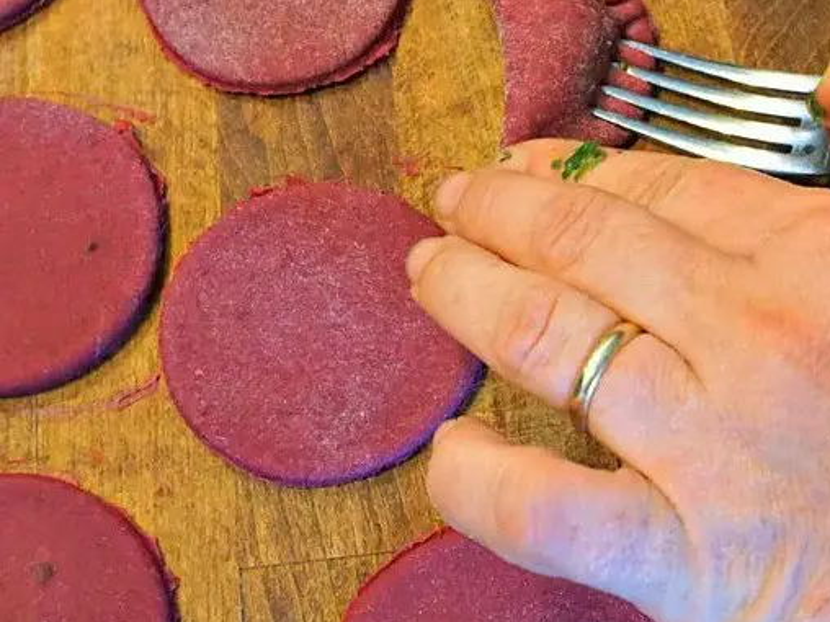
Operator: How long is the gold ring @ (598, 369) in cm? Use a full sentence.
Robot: The actual length of the gold ring @ (598, 369) is close to 2.2 cm.
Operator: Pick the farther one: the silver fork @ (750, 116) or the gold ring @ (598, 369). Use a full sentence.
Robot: Checking the silver fork @ (750, 116) against the gold ring @ (598, 369), the farther from the camera turns out to be the silver fork.
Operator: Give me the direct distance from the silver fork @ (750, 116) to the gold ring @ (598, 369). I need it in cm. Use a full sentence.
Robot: Measured in 3D, the distance from the silver fork @ (750, 116) to the gold ring @ (598, 369) is 11.4 cm.
